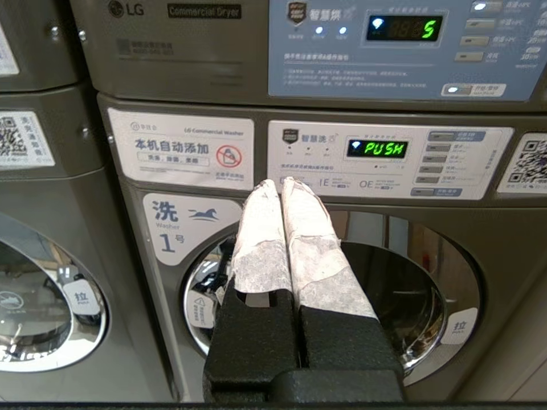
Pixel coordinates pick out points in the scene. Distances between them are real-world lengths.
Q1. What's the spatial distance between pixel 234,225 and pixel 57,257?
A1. Best guess: 35.8 cm.

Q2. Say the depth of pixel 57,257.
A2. Around 66.1 cm.

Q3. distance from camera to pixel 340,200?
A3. Close to 52.3 cm.

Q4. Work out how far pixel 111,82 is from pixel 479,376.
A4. I'd say 95.6 cm.

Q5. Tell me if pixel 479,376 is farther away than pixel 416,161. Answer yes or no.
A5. Yes.

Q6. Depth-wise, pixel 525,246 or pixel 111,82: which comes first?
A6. It looks like pixel 111,82 is nearer.

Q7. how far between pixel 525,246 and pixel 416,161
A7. Approximately 26.5 cm.

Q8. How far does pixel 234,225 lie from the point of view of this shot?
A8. Around 56.0 cm.

